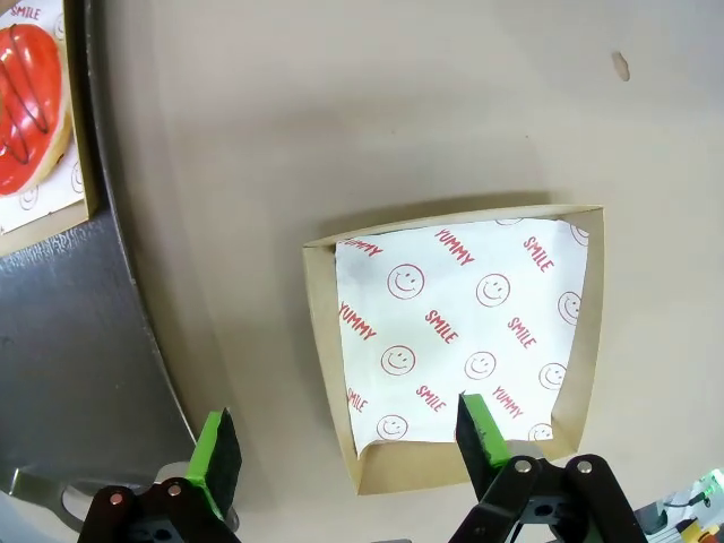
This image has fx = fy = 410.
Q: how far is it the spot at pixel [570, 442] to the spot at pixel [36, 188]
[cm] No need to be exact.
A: Best guess: 33 centimeters.
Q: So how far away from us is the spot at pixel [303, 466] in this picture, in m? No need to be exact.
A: Looks like 0.24 meters.
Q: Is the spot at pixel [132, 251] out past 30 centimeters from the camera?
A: No
